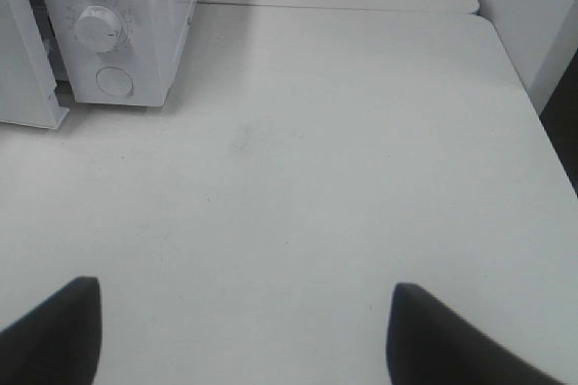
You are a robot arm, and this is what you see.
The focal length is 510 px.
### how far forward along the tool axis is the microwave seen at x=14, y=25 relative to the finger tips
38.2 cm

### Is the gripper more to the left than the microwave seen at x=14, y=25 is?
no

